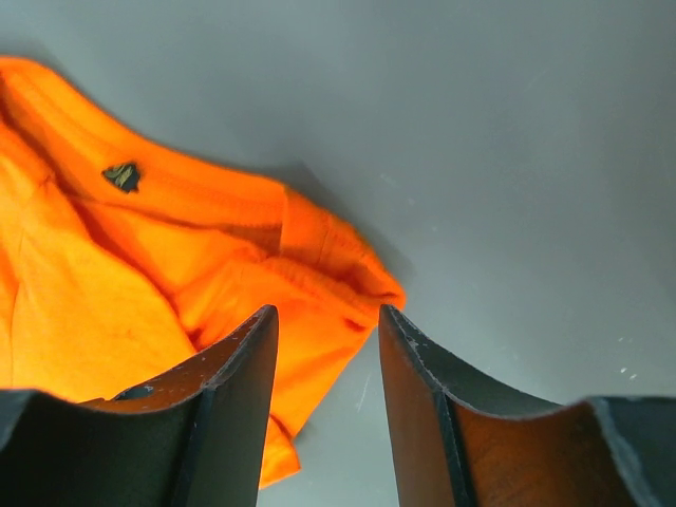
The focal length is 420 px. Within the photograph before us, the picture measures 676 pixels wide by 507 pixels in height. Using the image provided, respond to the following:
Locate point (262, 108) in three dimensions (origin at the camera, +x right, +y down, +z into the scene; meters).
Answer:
(-0.031, -0.061, 0.169)

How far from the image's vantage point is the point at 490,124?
0.157 metres

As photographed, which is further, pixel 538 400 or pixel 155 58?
pixel 155 58

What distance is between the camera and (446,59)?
0.153 metres

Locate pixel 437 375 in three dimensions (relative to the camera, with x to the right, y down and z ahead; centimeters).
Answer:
(2.1, 2.5, 8.6)

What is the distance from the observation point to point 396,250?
0.581ft

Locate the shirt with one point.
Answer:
(306, 275)

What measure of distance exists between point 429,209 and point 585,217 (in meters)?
0.060

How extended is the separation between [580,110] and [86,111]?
19.9cm

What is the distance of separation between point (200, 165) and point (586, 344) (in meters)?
0.182

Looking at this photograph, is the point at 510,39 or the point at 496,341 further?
the point at 496,341

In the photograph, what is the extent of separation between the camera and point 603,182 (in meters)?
0.156

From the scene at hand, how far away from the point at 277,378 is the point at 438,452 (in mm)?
138

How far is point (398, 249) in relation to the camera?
0.580 ft

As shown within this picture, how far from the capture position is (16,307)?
202 millimetres

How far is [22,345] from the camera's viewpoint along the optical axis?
209mm

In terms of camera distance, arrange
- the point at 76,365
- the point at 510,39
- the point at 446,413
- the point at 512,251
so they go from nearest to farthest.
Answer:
the point at 446,413
the point at 510,39
the point at 512,251
the point at 76,365

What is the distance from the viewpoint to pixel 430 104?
15.8cm
